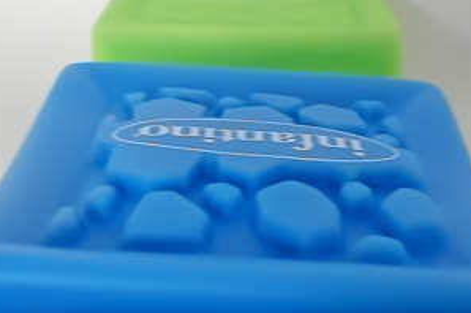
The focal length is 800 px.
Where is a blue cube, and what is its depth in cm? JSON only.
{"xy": [212, 247], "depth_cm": 7.5}
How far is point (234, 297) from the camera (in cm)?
7.0
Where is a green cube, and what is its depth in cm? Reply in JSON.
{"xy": [324, 21], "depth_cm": 13.9}
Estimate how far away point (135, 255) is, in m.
0.072
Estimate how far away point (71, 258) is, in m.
0.071
